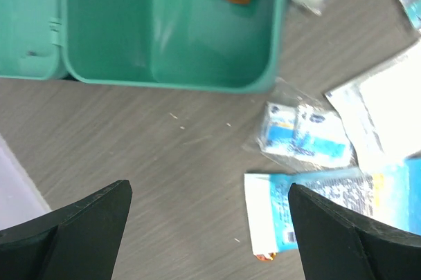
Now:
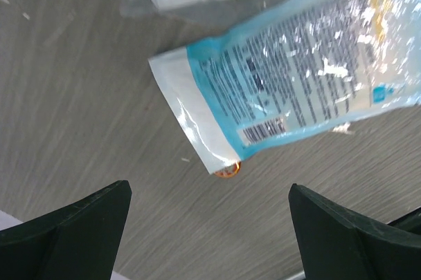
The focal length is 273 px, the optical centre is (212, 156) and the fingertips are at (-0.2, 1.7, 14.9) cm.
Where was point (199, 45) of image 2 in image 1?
[276, 176]
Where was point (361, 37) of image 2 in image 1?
[368, 201]
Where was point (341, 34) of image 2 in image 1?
[357, 196]
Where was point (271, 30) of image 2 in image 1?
[320, 182]
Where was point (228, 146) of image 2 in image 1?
[273, 240]
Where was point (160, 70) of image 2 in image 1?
[250, 181]
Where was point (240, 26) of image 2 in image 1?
[303, 174]
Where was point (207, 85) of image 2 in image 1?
[276, 198]
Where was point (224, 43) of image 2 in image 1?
[292, 179]
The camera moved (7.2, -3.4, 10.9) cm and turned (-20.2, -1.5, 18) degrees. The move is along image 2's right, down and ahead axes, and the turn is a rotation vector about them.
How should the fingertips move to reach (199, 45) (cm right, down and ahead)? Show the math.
In image 1: (276, 176)
Lens distortion: small
Without the rotation = (276, 176) rotated by (20.2, 1.5, -18) degrees = (275, 55)
Shift in x = 275 - 199 = 76 px
Pixels from centre = 275 - 212 = 63 px
Depth = (focal length · move right - pixels from centre · move ahead) / shift = (273 · 7.2 - 63 · 10.9) / 76 = (1965.6 - 686.7) / 76 = 1278.9 / 76 = 16.8 cm
Right of the camera = (x - centre x) · depth / focal length = (199 - 212) · 16.8 / 273 = -0.8 cm
Down from the camera = (y - centre y) · depth / focal length = (45 - 156) · 16.8 / 273 = -6.8 cm
Offset = (right, down, depth) - fingertips = (-0.8, -6.8, 16.8) - (-0.2, 1.7, 14.9) = (-0.6, -8.5, 1.9) cm
Between the fingers? no
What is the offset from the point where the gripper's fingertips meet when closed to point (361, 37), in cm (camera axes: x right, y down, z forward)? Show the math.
In image 1: (368, 201)
Lens distortion: small
Without the rotation = (368, 201) rotated by (20.2, 1.5, -18) degrees = (375, 50)
Shift in x = 375 - 361 = 14 px
Pixels from centre = 375 - 212 = 163 px
Depth = (focal length · move right - pixels from centre · move ahead) / shift = (273 · 7.2 - 163 · 10.9) / 14 = (1965.6 - 1776.7) / 14 = 188.9 / 14 = 13.5 cm
Right of the camera ≈ 7.5 cm
Down from the camera ≈ -6.0 cm
Offset = (right, down, depth) - fingertips = (7.5, -6.0, 13.5) - (-0.2, 1.7, 14.9) = (7.7, -7.7, -1.4) cm
Between the fingers? no
